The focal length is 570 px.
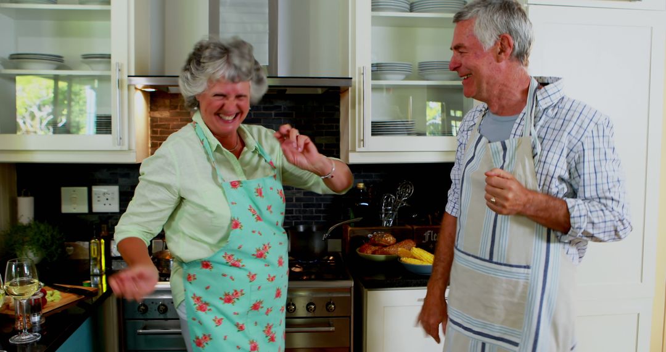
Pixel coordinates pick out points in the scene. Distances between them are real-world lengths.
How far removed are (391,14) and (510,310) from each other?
1561 millimetres

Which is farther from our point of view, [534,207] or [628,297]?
[628,297]

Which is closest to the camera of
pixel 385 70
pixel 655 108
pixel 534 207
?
pixel 534 207

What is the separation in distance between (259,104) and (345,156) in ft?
1.82

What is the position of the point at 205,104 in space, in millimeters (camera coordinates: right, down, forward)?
(-369, -205, 1632)

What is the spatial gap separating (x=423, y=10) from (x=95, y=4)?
1488 millimetres

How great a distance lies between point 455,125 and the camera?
2.70 m

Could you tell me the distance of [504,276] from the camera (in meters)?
1.53

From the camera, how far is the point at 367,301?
95.7 inches

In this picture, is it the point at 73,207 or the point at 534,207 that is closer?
the point at 534,207

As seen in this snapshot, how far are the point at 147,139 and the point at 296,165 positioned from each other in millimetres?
1412

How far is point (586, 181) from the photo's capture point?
4.64 ft

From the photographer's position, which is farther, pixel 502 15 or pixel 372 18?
pixel 372 18

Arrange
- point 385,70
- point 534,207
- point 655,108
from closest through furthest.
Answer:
point 534,207
point 655,108
point 385,70

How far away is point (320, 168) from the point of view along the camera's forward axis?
5.57 feet

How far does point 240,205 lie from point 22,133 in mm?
1398

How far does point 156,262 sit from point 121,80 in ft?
2.78

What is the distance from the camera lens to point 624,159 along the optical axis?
7.35 feet

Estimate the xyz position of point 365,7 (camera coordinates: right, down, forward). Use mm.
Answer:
(149, -761, 2564)

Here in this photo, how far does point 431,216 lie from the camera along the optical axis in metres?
3.03

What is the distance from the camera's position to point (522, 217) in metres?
1.50

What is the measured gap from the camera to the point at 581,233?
1.40 metres

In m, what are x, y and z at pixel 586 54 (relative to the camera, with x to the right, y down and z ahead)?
(0.99, -0.48, 2.22)
